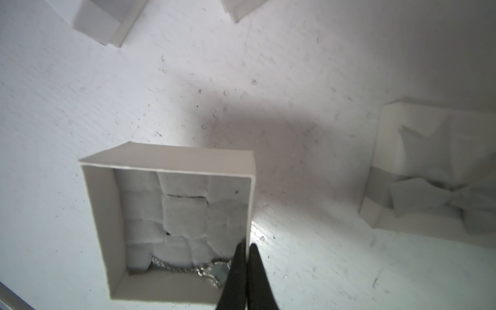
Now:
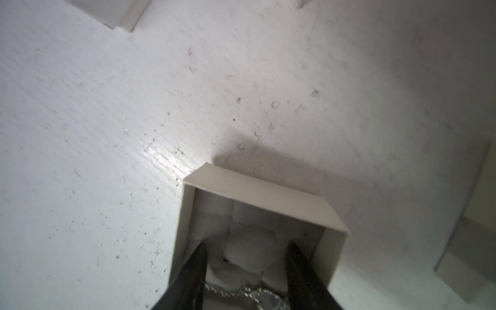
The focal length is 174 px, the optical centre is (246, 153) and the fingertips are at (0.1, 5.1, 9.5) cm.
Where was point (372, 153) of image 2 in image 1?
[299, 124]
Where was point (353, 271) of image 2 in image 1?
[298, 221]
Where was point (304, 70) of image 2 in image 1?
[244, 66]
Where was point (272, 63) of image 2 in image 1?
[221, 63]
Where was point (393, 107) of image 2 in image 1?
[309, 88]
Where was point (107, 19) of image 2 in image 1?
[101, 38]
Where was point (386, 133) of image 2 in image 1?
[307, 107]
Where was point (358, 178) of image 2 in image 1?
[292, 144]
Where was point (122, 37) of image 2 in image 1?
[113, 51]
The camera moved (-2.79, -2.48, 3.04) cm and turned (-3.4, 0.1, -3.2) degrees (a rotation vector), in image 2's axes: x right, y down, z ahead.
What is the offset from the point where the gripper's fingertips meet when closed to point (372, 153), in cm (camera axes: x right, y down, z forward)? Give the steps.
Match in image 1: (299, 124)
Lens distortion: small
Without the rotation = (299, 124) rotated by (3.4, -0.1, 3.2) degrees = (301, 116)
Disparity in x = 301 - 372 = -71 px
Pixels from centre = 301 - 246 = 55 px
Depth = (focal length · move right - pixels from centre · move ahead) / disparity = (174 · (-2.79) - 55 · 3.04) / (-71) = (-485.46 - 167.2) / (-71) = -652.66 / (-71) = 9.2 cm
Right of the camera = (x - centre x) · depth / focal length = (372 - 246) · 9.2 / 174 = 6.7 cm
Down from the camera = (y - centre y) · depth / focal length = (153 - 153) · 9.2 / 174 = 0.0 cm
Offset = (right, down, depth) - fingertips = (6.7, 0.0, 9.2) - (0.1, 5.1, 9.5) = (6.6, -5.1, -0.3) cm
Between the fingers? no
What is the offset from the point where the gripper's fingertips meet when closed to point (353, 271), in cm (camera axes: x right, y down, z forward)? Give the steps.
Match in image 1: (298, 221)
Lens distortion: small
Without the rotation = (298, 221) rotated by (3.4, -0.1, 3.2) degrees = (293, 212)
Disparity in x = 293 - 353 = -60 px
Pixels from centre = 293 - 246 = 47 px
Depth = (focal length · move right - pixels from centre · move ahead) / disparity = (174 · (-2.79) - 47 · 3.04) / (-60) = (-485.46 - 142.88) / (-60) = -628.34 / (-60) = 10.5 cm
Right of the camera ≈ 6.4 cm
Down from the camera ≈ 6.7 cm
Offset = (right, down, depth) - fingertips = (6.4, 6.7, 10.5) - (0.1, 5.1, 9.5) = (6.3, 1.6, 1.0) cm
Between the fingers? no
